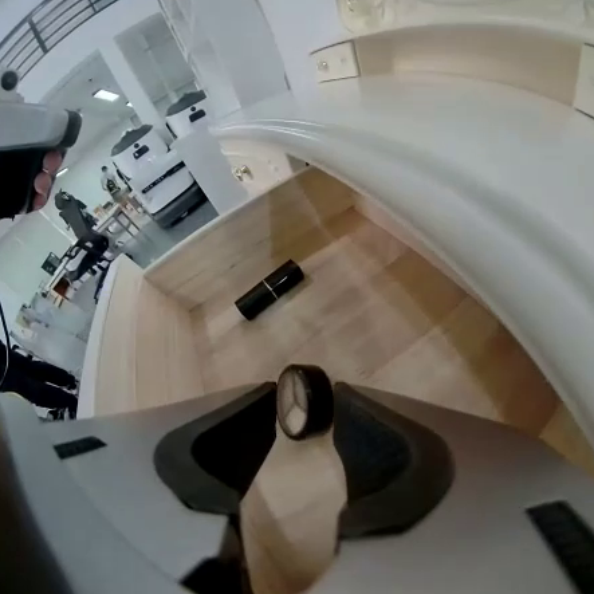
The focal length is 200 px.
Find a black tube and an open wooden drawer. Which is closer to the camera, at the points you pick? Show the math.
Black tube: at (270, 288), depth ≈ 20.3 cm
Open wooden drawer: at (386, 301), depth ≈ 17.3 cm
Depths: 17.3 < 20.3
Closer to the camera: open wooden drawer
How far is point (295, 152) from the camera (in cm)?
13.2
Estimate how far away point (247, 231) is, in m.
0.21
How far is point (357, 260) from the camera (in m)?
0.20
